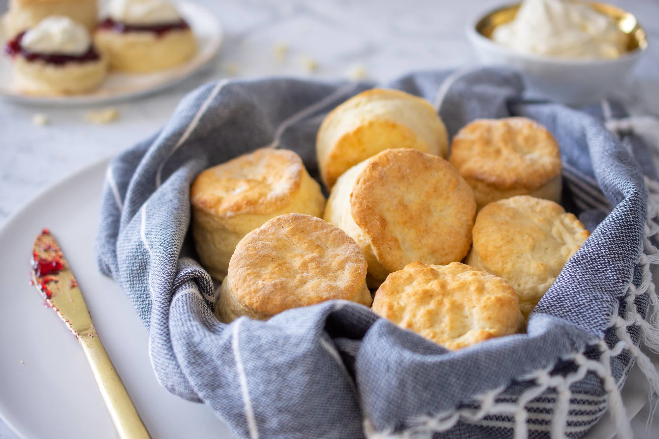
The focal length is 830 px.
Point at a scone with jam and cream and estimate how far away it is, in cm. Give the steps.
Pixel: (56, 58)
Opposite edges: (5, 50), (106, 66)
Span in pixels = √((106 - 5)² + (66 - 50)²) = 102 px
Real span ≈ 7.2 cm
Distance = focal length · real span / span in pixels = 830 · 7.2 / 102 = 58.6 cm
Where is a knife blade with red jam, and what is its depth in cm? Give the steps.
Pixel: (58, 284)
Opposite edges: (37, 236), (83, 333)
Span in pixels = √((83 - 37)² + (333 - 236)²) = 107 px
Real span ≈ 4.9 cm
Distance = focal length · real span / span in pixels = 830 · 4.9 / 107 = 38.0 cm
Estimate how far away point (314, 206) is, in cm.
39.0
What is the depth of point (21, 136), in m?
0.559
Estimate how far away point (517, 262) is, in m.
0.346
